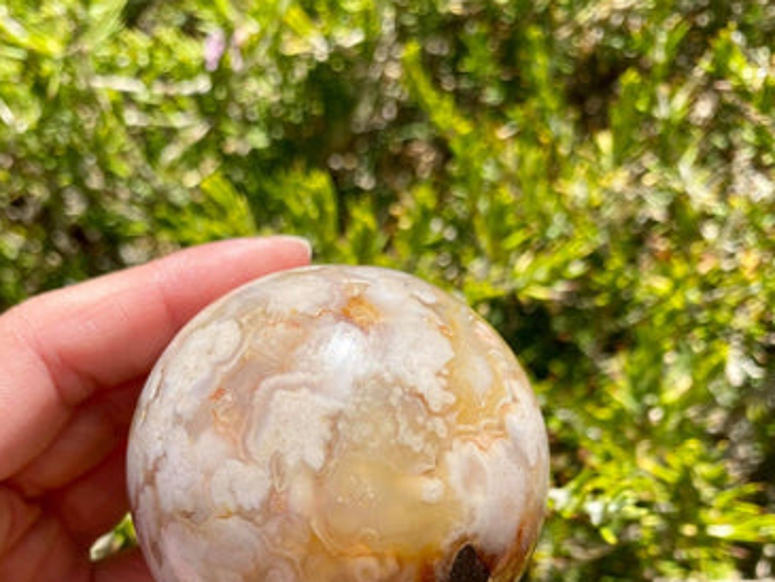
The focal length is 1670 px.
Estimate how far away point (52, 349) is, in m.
0.360
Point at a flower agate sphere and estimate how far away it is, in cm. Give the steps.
Location: (336, 470)
Opposite edges: (136, 529), (540, 415)
Span in the image = √((540 - 136)² + (529 - 415)²) = 420 px
True span ≈ 7.0 cm
Depth = focal length × true span / span in the image = 1670 × 7.0 / 420 = 27.8 cm
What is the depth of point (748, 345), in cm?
38.2
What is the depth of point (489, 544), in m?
0.280
